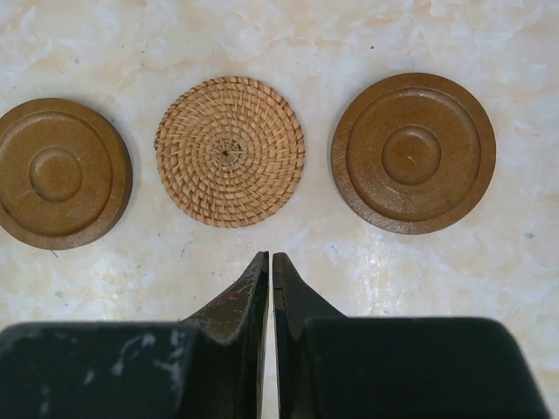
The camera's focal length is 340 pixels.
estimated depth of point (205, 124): 0.24m.
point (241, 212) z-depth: 0.24m.
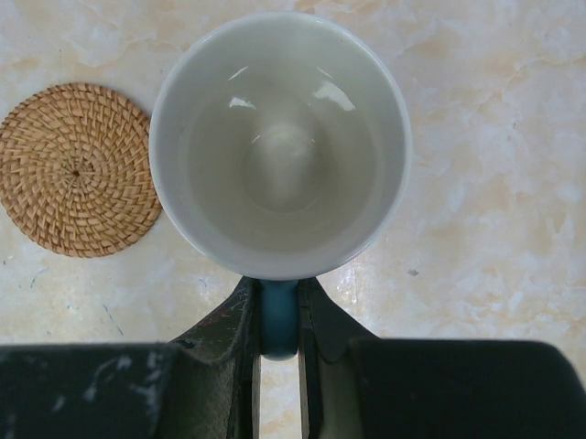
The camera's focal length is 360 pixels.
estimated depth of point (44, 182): 0.22m.
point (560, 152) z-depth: 0.23m.
